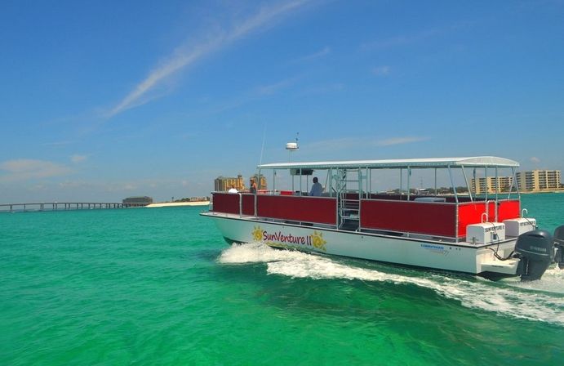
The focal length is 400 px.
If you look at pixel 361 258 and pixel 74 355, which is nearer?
pixel 74 355

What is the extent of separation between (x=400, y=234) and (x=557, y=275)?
3.90m

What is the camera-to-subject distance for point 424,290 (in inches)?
383

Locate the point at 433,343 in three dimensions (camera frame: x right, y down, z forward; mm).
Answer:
(2559, 2704, 6777)

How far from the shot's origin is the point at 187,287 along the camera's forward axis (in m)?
11.2

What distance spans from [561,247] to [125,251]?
17484 mm

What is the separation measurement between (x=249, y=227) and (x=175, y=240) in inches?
396

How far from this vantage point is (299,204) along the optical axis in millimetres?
13758

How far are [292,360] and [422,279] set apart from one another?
551cm

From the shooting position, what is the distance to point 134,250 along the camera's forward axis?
1978cm

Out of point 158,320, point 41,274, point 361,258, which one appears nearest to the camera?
point 158,320

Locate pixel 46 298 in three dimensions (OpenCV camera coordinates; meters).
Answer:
(-6.31, 3.10, 10.80)

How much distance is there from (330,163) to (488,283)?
571 cm

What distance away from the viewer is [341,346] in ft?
22.1

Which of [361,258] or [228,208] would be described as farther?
[228,208]

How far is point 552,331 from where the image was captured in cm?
705

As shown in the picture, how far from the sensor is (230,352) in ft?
22.1

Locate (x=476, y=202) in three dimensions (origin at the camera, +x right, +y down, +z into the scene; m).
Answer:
(5.21, 0.51, 10.77)

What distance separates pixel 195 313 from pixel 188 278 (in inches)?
146

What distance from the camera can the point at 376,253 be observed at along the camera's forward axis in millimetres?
11680

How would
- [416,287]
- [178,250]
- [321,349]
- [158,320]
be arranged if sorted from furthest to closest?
[178,250], [416,287], [158,320], [321,349]

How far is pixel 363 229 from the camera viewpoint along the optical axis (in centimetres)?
1222

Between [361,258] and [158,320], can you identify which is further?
[361,258]
